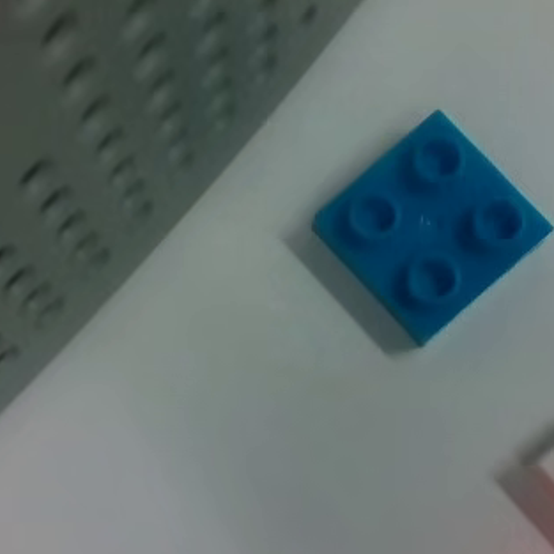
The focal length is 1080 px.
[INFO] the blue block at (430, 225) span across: 3.2 centimetres
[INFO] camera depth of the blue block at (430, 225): 19.4 centimetres
